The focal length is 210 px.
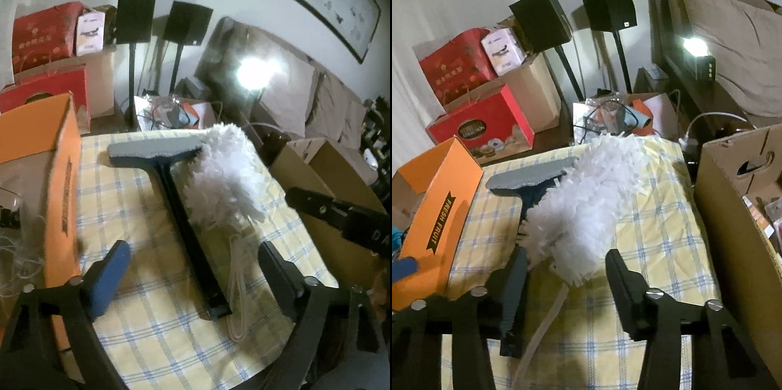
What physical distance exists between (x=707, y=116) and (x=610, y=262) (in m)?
0.429

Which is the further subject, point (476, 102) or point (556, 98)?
point (556, 98)

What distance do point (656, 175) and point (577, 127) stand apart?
0.406 meters

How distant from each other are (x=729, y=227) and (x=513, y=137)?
65.4cm

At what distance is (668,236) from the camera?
21.7cm

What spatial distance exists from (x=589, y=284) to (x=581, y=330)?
0.163 ft

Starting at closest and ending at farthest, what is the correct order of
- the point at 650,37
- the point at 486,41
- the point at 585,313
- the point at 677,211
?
the point at 585,313, the point at 677,211, the point at 486,41, the point at 650,37

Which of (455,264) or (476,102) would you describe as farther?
(476,102)

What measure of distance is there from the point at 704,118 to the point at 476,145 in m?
0.696

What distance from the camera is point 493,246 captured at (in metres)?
0.264

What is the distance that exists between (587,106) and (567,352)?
67.7 cm

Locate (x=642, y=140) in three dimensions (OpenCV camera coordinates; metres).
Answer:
(0.090, -0.087, 0.325)

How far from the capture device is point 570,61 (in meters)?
0.858

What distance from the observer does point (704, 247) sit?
0.200 meters

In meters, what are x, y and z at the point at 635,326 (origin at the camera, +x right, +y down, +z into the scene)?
(0.019, 0.047, 0.064)

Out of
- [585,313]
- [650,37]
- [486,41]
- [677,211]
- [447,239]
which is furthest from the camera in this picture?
[650,37]

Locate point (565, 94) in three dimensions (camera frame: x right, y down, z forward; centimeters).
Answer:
(-9.3, -49.2, 94.8)

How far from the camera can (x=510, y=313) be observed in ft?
0.235

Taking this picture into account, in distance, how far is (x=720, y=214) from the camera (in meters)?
0.199

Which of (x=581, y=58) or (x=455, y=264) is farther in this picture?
(x=581, y=58)

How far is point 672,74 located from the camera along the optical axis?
0.655 m

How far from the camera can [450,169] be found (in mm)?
277

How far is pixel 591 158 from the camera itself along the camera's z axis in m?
0.237
